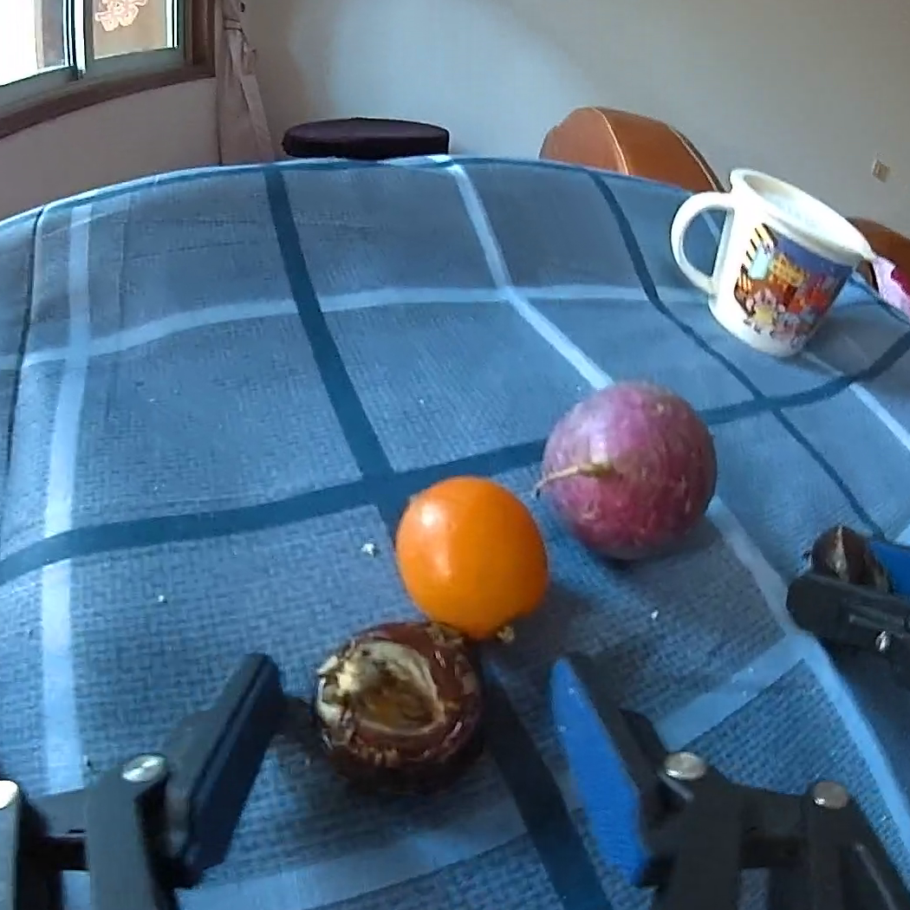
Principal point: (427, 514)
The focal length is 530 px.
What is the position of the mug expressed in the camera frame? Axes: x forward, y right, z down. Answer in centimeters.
(22.7, 20.5, -14.0)
